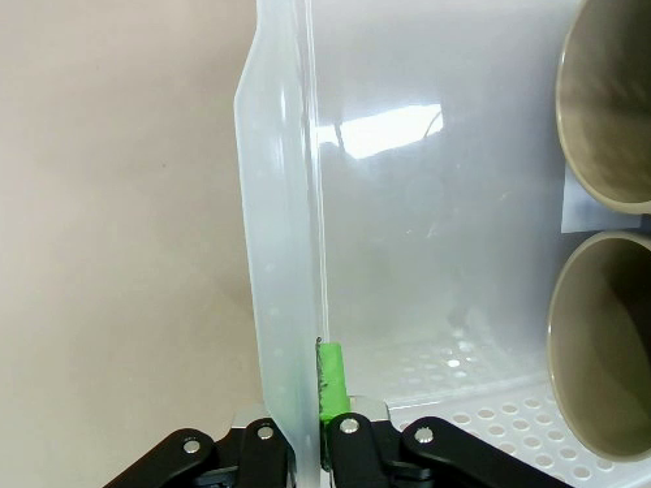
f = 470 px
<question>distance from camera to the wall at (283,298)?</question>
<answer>approx. 100 mm</answer>
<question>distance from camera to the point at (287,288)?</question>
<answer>approx. 100 mm</answer>
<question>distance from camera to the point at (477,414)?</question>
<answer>approx. 196 mm</answer>
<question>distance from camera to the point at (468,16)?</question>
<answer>approx. 159 mm</answer>
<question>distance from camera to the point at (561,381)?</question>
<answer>approx. 169 mm</answer>
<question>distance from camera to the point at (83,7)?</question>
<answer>approx. 168 mm</answer>
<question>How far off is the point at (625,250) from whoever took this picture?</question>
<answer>approx. 165 mm</answer>
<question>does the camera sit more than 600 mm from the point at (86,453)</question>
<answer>no</answer>
